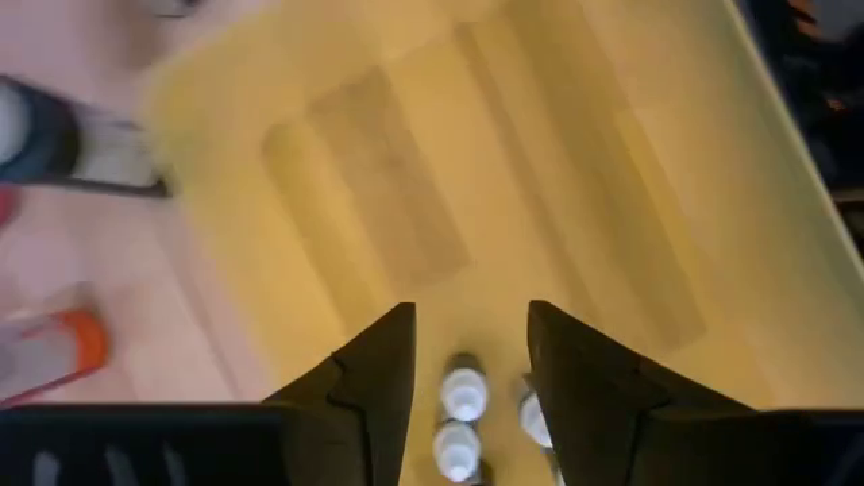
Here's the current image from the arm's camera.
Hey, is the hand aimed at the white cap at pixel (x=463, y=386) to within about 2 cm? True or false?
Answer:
false
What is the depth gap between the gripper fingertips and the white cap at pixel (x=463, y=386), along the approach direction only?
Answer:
Along where the gripper points, the separation between its tips and the white cap at pixel (x=463, y=386) is 1.7 in.
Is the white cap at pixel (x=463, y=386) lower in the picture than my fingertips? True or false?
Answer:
True.
